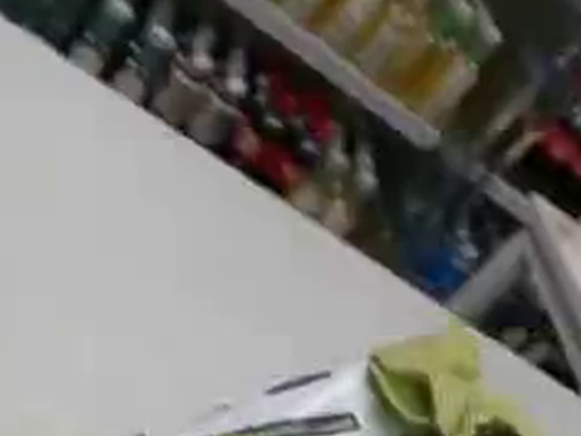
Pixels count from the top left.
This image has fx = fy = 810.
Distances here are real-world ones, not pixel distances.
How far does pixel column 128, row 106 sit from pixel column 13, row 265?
22.0 cm
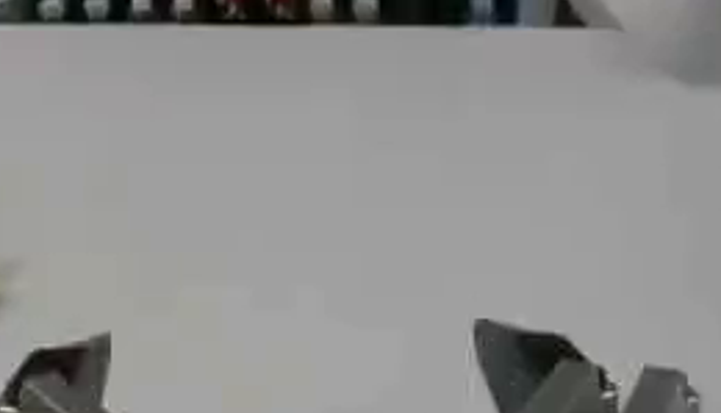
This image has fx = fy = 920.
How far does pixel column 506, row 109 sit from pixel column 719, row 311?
21.8 cm
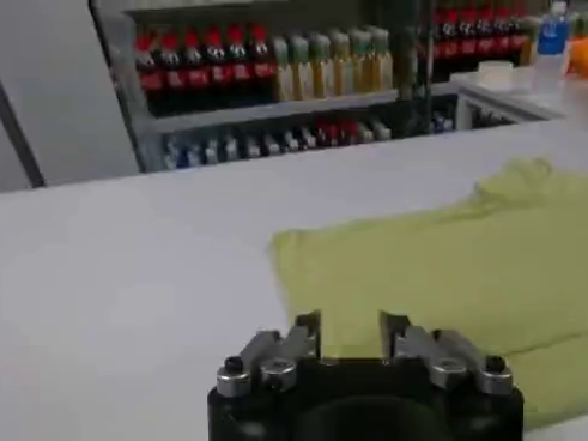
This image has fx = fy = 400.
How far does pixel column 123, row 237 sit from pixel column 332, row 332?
32.7 cm
